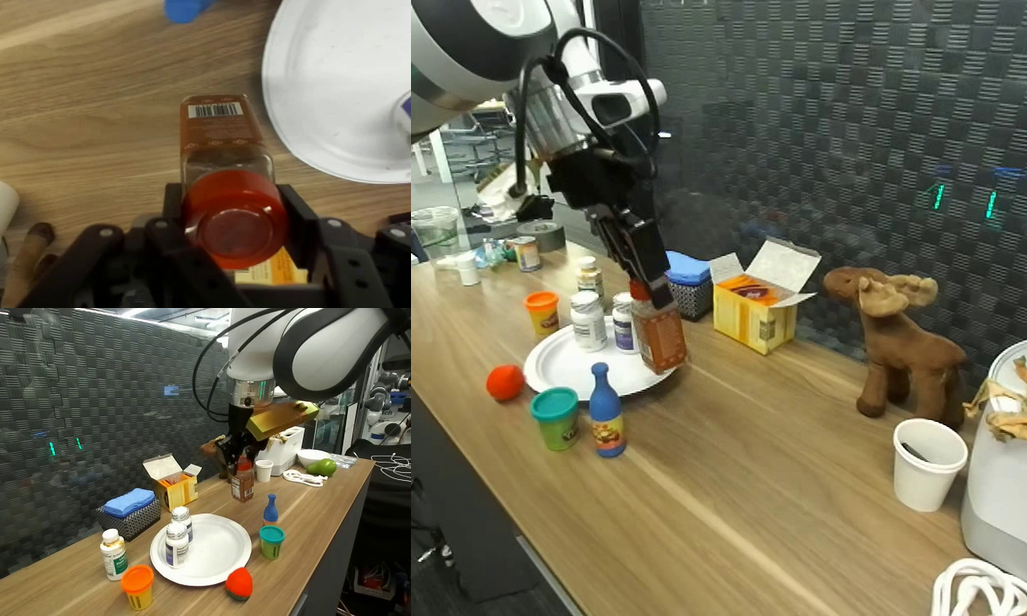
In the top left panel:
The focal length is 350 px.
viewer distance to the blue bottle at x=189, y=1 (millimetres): 160
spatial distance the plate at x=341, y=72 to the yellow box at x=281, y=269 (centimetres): 18
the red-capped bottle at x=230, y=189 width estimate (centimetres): 4
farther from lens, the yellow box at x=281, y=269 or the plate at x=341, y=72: yellow box
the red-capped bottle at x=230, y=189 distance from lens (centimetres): 14
